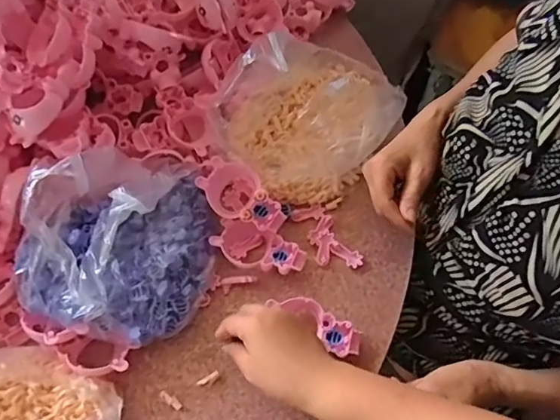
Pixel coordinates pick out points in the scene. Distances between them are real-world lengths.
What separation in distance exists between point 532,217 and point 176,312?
13.72 inches

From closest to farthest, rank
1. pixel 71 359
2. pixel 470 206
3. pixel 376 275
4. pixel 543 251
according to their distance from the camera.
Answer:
pixel 543 251 < pixel 470 206 < pixel 71 359 < pixel 376 275

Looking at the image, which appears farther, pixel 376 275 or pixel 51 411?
pixel 376 275

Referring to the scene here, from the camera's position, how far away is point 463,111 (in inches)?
18.54

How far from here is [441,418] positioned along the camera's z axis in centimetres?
34.2

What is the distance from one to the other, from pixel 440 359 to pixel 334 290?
16.5 cm

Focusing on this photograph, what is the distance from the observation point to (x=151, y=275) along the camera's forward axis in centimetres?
51.9

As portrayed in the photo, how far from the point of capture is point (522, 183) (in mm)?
393

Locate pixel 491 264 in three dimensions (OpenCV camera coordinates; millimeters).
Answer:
(183, 47, 424)

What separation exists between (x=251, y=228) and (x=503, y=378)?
11.82 inches

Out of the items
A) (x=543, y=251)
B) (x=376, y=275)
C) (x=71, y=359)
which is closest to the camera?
(x=543, y=251)

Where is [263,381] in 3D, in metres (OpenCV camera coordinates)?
(-0.014, 0.144, 0.413)

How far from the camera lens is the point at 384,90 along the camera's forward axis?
1.973 ft

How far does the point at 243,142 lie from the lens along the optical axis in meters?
0.592

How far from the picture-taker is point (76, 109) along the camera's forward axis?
548 mm

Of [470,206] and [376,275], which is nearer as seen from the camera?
[470,206]

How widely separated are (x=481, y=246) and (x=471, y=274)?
0.033 metres

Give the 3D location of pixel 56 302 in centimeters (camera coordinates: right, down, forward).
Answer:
(-21.8, 9.0, 48.4)

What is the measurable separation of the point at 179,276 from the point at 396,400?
266 mm

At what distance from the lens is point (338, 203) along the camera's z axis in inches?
23.20

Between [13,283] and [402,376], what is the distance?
1.597ft

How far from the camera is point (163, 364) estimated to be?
522mm

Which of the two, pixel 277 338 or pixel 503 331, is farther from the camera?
pixel 503 331
